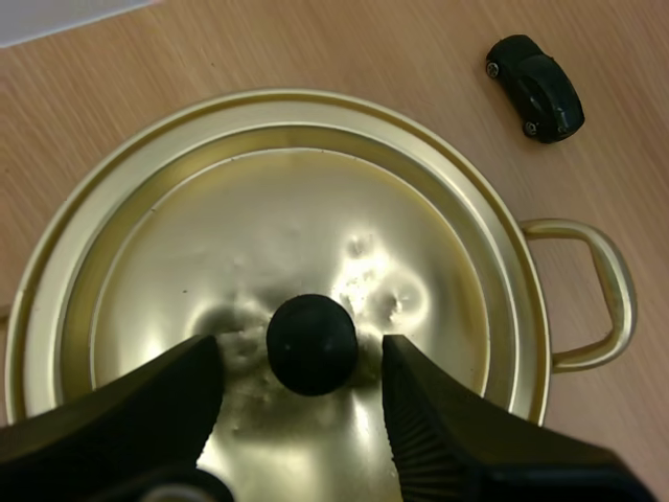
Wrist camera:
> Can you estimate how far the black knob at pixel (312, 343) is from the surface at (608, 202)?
Measured in 3D, the distance from the surface at (608, 202) to the black knob at pixel (312, 343) is 186 mm.
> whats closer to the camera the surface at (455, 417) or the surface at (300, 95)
Of the surface at (455, 417) and the surface at (300, 95), nearest the camera position is the surface at (455, 417).
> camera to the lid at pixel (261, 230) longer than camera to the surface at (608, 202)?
No.
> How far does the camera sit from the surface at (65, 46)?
The surface at (65, 46) has a depth from the camera of 167 mm.
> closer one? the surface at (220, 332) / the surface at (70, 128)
Weighing the surface at (220, 332) against the surface at (70, 128) for camera distance, the nearer is the surface at (220, 332).
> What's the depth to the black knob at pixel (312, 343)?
The z-distance from the camera to the black knob at pixel (312, 343) is 118 mm.
